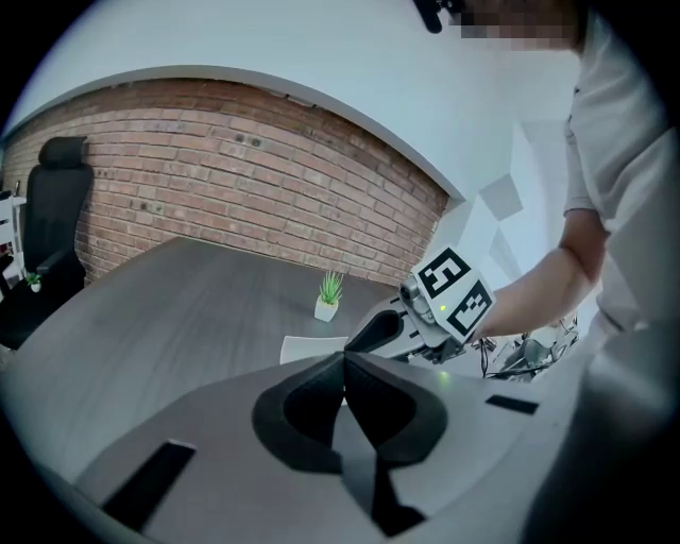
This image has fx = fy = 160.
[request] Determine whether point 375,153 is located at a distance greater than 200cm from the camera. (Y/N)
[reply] N.
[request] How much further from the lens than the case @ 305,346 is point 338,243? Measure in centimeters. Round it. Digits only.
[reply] 52
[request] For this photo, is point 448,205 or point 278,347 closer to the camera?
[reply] point 278,347
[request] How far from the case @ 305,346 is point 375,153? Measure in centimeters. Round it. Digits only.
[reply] 83
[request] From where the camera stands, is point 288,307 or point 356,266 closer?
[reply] point 288,307
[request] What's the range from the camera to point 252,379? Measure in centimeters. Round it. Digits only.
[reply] 6
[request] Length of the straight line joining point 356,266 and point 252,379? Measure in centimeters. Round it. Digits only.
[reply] 81
